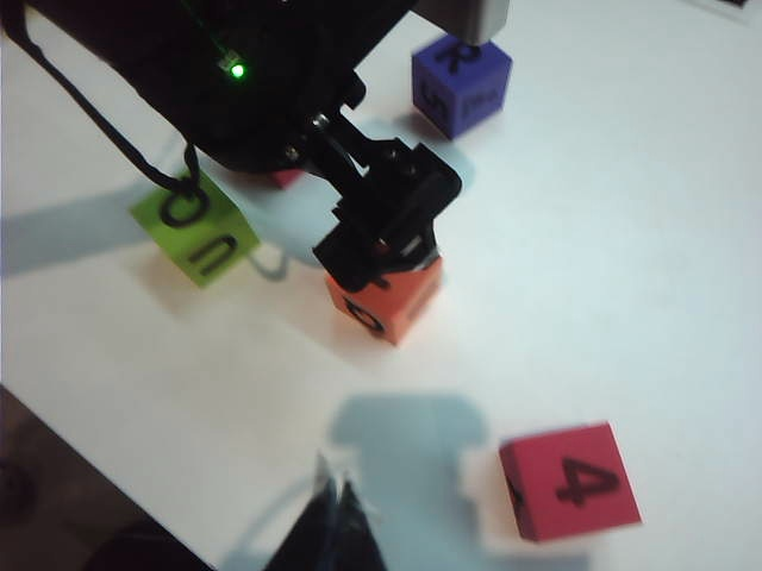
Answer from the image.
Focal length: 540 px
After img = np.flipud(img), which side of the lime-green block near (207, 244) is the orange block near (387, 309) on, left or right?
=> right
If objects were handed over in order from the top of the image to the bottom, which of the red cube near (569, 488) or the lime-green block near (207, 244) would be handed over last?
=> the red cube
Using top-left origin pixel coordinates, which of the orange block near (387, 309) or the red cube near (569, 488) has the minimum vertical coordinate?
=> the orange block
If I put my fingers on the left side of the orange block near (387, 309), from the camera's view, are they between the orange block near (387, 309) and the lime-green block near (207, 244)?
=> yes
